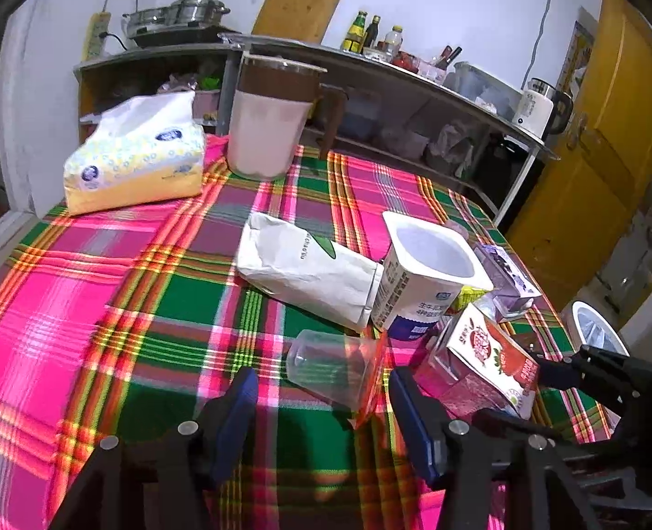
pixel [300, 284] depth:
15.4 cm
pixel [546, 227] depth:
95.5 cm
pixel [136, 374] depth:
10.8 cm
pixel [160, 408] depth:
10.1 cm
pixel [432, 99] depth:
107.5 cm
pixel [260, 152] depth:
27.8 cm
